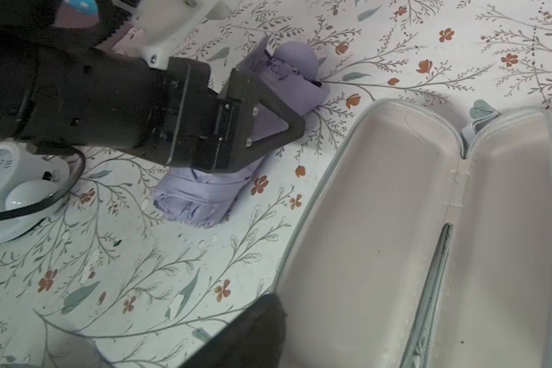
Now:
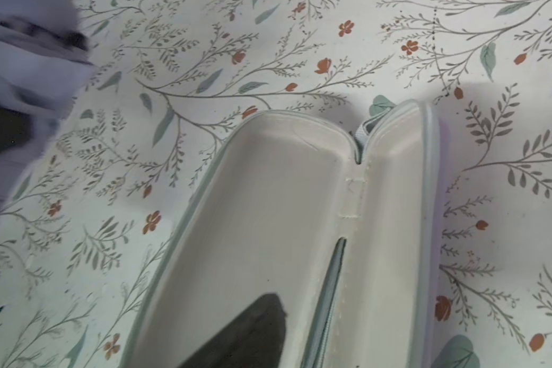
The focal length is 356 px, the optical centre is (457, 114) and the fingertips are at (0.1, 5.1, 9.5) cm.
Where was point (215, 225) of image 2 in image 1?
[341, 194]
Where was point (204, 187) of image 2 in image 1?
[336, 163]
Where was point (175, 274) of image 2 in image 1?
[306, 239]
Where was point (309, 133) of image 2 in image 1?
[419, 125]
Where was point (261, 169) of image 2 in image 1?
[378, 152]
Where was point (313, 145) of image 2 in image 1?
[421, 136]
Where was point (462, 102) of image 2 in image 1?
out of view
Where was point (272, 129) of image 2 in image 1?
[389, 116]
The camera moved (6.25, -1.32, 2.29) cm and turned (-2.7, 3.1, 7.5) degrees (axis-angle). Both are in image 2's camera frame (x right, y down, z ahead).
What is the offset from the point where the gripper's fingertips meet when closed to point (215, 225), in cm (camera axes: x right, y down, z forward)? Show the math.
In image 1: (341, 194)
Lens distortion: small
Without the rotation = (341, 194) rotated by (2.7, -3.1, -7.5) degrees = (331, 194)
Disparity in x = 331 - 215 = 116 px
Pixels from centre = 331 - 457 = -126 px
Depth = (focal length * move right - pixels from centre * move ahead) / disparity = (356 * 6.25 - (-126) * 2.29) / 116 = (2225 - (-288.54)) / 116 = 2513.54 / 116 = 21.7 cm
Right of the camera ≈ -14.9 cm
Down from the camera ≈ 6.3 cm
From the fingertips = (right, down, depth) - fingertips = (-14.9, 6.3, 21.7) - (0.1, 5.1, 9.5) = (-15.0, 1.2, 12.2) cm
Is that point where the fingertips would close? no
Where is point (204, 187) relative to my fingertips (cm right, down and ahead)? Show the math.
In image 1: (336, 163)
Lens distortion: small
Without the rotation = (336, 163) rotated by (2.7, -3.1, -7.5) degrees = (322, 164)
Disparity in x = 322 - 204 = 118 px
Pixels from centre = 322 - 457 = -135 px
Depth = (focal length * move right - pixels from centre * move ahead) / disparity = (356 * 6.25 - (-135) * 2.29) / 118 = (2225 - (-309.15)) / 118 = 2534.15 / 118 = 21.5 cm
Right of the camera ≈ -15.3 cm
Down from the camera ≈ 4.1 cm
From the fingertips = (right, down, depth) - fingertips = (-15.3, 4.1, 21.5) - (0.1, 5.1, 9.5) = (-15.4, -1.0, 12.0) cm
Is that point where the fingertips would close? no
